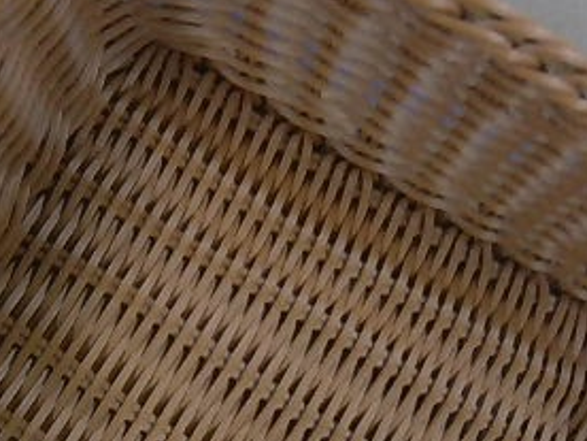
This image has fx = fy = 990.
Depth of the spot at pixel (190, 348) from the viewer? Measured from the camera, the spot at pixel (190, 348) is 28.3cm away.
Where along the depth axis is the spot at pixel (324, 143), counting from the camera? The estimated depth of the spot at pixel (324, 143) from the camera is 30.3cm.
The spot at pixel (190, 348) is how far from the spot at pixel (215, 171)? The direct distance between the spot at pixel (215, 171) and the spot at pixel (190, 348) works out to 5.3cm.
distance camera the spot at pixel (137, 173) From where the picture was taken, the spot at pixel (137, 173) is about 28.6cm away.
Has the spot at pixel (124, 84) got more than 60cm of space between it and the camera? No.
